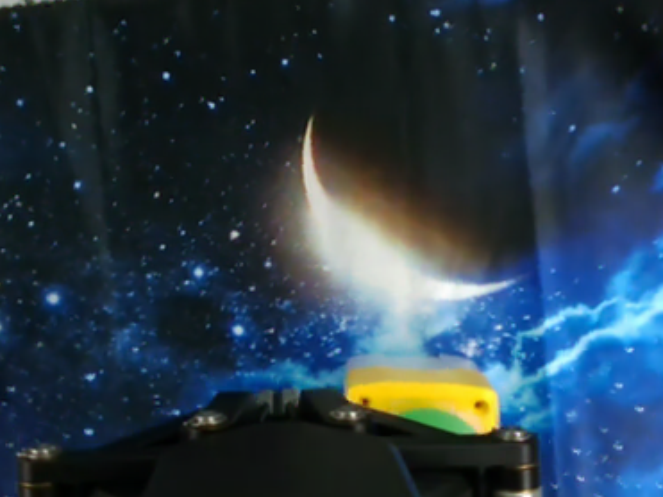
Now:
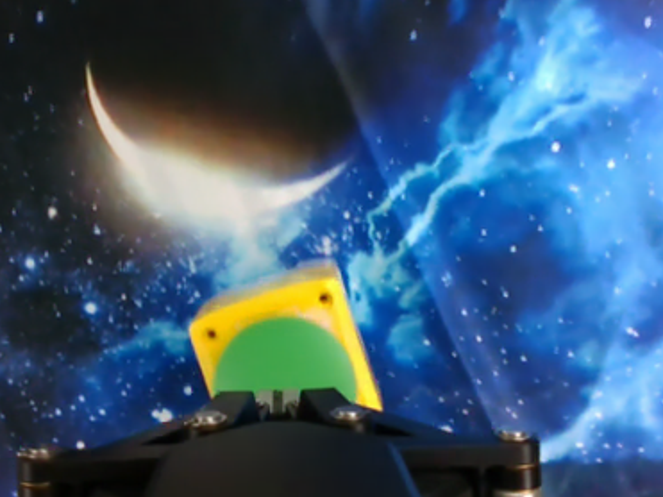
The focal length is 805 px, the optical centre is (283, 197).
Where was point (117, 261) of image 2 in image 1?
[276, 297]
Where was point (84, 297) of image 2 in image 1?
[236, 319]
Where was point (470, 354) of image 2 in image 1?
[568, 491]
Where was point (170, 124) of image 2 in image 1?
[367, 192]
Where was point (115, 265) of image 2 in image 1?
[273, 299]
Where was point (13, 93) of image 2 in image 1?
[237, 120]
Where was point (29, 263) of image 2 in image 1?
[198, 272]
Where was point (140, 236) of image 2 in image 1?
[304, 282]
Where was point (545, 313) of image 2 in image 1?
[648, 476]
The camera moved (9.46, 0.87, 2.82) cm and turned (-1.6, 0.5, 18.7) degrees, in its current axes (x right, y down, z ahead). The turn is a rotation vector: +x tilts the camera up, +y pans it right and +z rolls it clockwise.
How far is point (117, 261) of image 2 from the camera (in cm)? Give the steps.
Same point in image 1: (276, 297)
Lens distortion: small
Corrected for the turn = (276, 297) rotated by (1.6, -0.5, -18.7) degrees = (298, 273)
Shift in x = 298 - 117 = 181 px
Pixels from centre = 298 - 283 = 15 px
Depth = (focal length * move right - pixels from centre * move ahead) / shift = (805 * 9.46 - 15 * 2.82) / 181 = (7615.3 - 42.3) / 181 = 7573 / 181 = 41.8 cm
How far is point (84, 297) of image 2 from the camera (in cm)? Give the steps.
Same point in image 1: (236, 319)
Lens distortion: small
Corrected for the turn = (236, 319) rotated by (1.6, -0.5, -18.7) degrees = (267, 306)
Shift in x = 267 - 84 = 183 px
Pixels from centre = 267 - 283 = -16 px
Depth = (focal length * move right - pixels from centre * move ahead) / shift = (805 * 9.46 - (-16) * 2.82) / 183 = (7615.3 - (-45.12)) / 183 = 7660.42 / 183 = 41.9 cm
